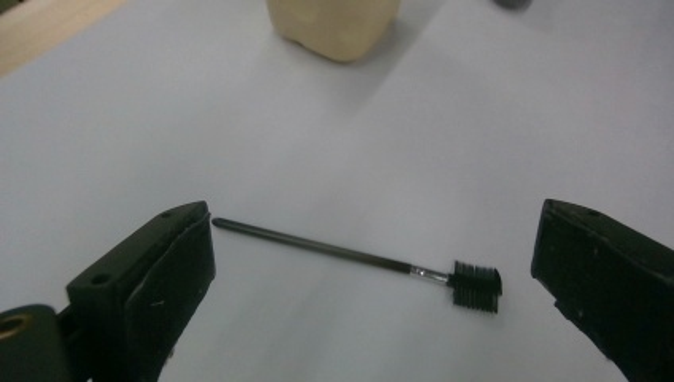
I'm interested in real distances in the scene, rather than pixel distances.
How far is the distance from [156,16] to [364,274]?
0.258m

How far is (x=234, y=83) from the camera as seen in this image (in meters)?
0.246

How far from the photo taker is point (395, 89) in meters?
0.246

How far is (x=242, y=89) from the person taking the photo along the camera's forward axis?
0.243 metres

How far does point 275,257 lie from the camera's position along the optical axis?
19.3 centimetres

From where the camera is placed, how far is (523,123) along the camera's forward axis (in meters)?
0.235

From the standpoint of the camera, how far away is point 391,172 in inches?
8.54

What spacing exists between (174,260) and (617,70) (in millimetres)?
325

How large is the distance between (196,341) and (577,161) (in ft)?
0.827

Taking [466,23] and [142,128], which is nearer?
[142,128]

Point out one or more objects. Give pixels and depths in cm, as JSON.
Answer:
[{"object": "thin brush", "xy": [358, 260], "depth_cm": 19.2}]

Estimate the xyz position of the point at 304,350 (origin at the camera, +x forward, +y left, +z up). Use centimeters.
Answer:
(17.2, 1.7, -8.0)

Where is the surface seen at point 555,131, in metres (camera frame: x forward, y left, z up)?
(0.233, -0.148, 0.041)

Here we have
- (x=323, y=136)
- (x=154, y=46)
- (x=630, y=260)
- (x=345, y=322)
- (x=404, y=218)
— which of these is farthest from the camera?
(x=154, y=46)

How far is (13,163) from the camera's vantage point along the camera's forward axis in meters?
0.215

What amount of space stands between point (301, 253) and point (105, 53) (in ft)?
0.706

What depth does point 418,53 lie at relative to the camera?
0.859 feet

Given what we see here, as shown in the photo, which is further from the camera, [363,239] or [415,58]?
[415,58]
